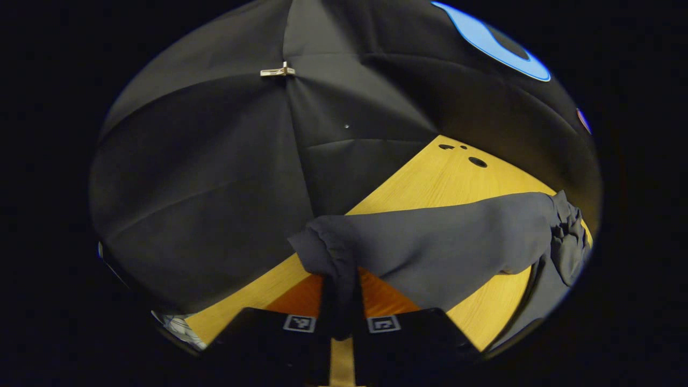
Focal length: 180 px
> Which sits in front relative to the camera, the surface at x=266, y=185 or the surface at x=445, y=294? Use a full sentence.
Of the surface at x=266, y=185 and the surface at x=445, y=294, the one in front from the camera's view is the surface at x=445, y=294.
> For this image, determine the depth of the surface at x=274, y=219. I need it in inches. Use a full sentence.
The range from the camera to the surface at x=274, y=219 is 18.7 in.
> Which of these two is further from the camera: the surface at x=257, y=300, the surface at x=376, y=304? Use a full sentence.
Checking the surface at x=257, y=300 against the surface at x=376, y=304, the farther from the camera turns out to be the surface at x=257, y=300.
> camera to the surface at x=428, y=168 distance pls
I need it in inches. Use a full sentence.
The surface at x=428, y=168 has a depth from the camera of 12.8 in.
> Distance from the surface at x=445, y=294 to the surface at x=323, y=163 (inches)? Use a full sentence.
The distance of the surface at x=323, y=163 from the surface at x=445, y=294 is about 18.0 in.
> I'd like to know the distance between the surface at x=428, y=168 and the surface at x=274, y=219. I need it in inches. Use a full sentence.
The 3D distance between the surface at x=428, y=168 and the surface at x=274, y=219 comes to 17.0 in.
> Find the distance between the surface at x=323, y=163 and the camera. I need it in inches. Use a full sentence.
The surface at x=323, y=163 appears at a camera distance of 19.2 in.
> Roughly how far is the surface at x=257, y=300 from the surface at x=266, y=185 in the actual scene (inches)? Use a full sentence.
As the crow flies, the surface at x=257, y=300 to the surface at x=266, y=185 is 14.0 in.
